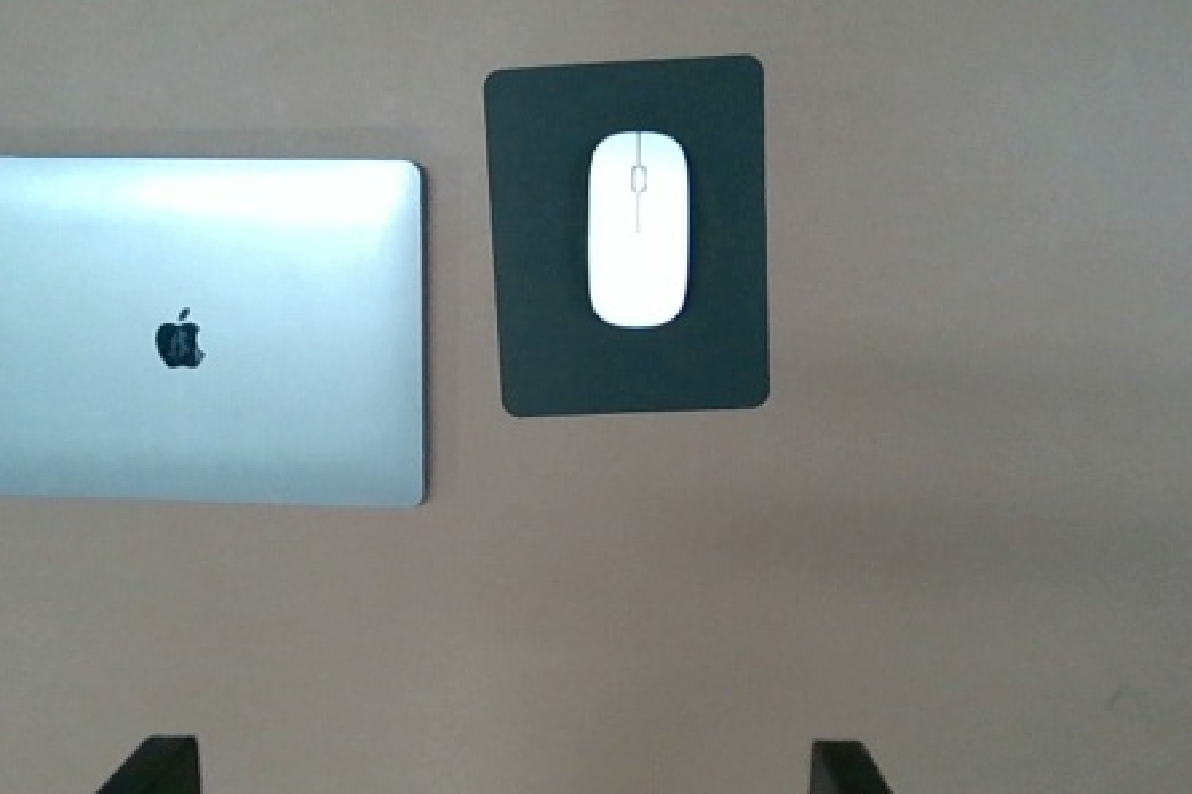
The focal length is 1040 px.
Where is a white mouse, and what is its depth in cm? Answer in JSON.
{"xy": [642, 201], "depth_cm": 61.1}
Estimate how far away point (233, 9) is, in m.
0.610
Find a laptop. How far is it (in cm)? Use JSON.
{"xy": [183, 330], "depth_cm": 64.0}
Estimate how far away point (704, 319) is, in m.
0.632
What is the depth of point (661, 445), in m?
0.648
